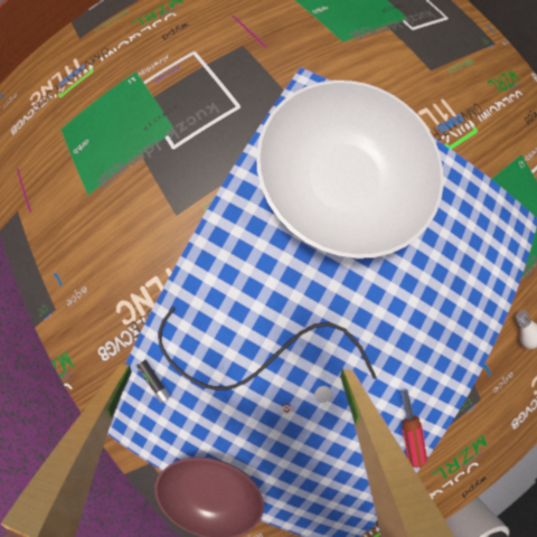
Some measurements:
Please tell me the depth of the coin near 323,394 as seen from the camera. In centimetres, please. Round it. Around 32 centimeters.
How far would my fingertips travel in a straight line to get to the bowl near 209,497, in centimetres? Round it. Around 29 centimeters.
What is the separation between the fingertips and the battery near 152,380, in centimetres? Round it. Around 21 centimeters.
how far to strafe and how far to raise or lower to aim at the coin near 323,394
In centimetres, please. Round it. 8 centimeters to the right, 14 centimeters down.
Find: distance between gripper tips and the bulb near 529,331. In centimetres, please. Round it. Around 37 centimeters.
how much to nudge the hand left or right for the bowl near 350,169
In centimetres, please. Round it. 11 centimeters to the right.
From the fingertips, how would one move along the gripper's axes to arrive at the screwdriver near 413,434, in centimetres? Round it. 18 centimeters to the right, 18 centimeters down, 8 centimeters forward.
Must the end effector translate rightward to align with point 498,246? Yep.
